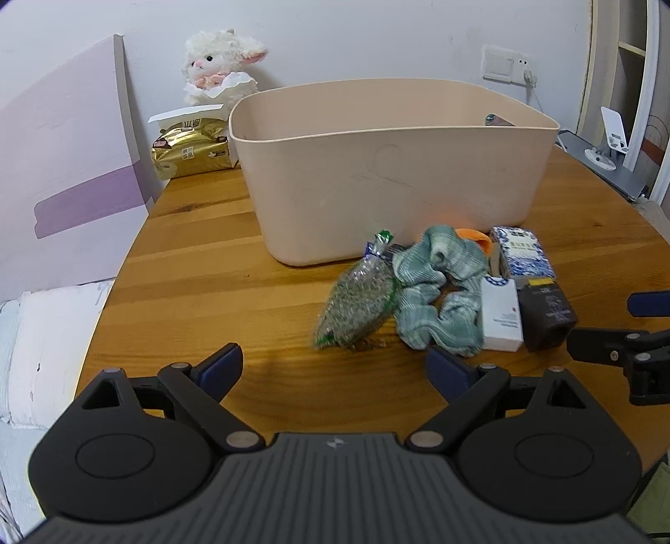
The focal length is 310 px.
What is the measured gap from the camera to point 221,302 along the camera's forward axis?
25.3 centimetres

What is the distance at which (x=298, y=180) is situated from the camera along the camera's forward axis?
0.659 ft

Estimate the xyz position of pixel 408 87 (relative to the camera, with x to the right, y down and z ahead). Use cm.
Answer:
(9.5, -24.0, 35.1)

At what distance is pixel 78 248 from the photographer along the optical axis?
1.948ft

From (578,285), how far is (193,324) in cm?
35.1

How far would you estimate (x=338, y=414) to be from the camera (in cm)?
18.0

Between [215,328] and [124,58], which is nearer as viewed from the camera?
[215,328]

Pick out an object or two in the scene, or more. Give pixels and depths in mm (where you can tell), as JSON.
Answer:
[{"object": "white box", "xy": [501, 313], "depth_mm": 204}, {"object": "beige plastic bin", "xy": [389, 175], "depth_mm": 208}, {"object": "orange cloth", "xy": [473, 234]}, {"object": "wooden table", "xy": [200, 268], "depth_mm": 286}, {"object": "dark box", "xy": [545, 313], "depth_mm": 181}, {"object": "blue-and-white tissue pack", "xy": [523, 252], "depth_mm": 237}]

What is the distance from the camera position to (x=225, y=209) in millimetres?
358

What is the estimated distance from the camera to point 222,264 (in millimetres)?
287

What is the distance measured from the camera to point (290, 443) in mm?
59

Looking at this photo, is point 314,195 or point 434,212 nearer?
point 314,195

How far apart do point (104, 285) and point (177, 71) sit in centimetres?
54.6

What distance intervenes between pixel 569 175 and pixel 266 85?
0.609 metres

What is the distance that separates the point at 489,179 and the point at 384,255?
4.43 inches

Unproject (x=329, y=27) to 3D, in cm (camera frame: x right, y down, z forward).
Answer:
(-1.1, -49.8, 49.5)

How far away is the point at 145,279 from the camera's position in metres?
0.279

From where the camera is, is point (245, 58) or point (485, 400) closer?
point (485, 400)
